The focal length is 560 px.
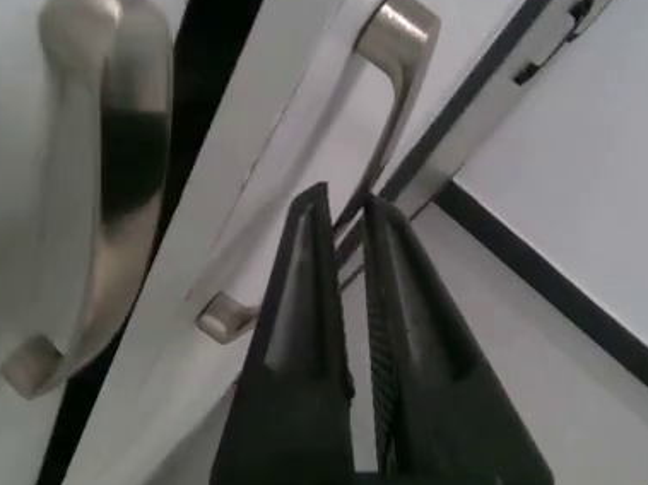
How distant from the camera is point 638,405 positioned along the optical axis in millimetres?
872

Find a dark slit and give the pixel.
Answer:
[217,23]

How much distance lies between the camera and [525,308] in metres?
0.89

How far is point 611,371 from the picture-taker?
88.8 cm

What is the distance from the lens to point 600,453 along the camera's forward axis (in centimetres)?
82.6
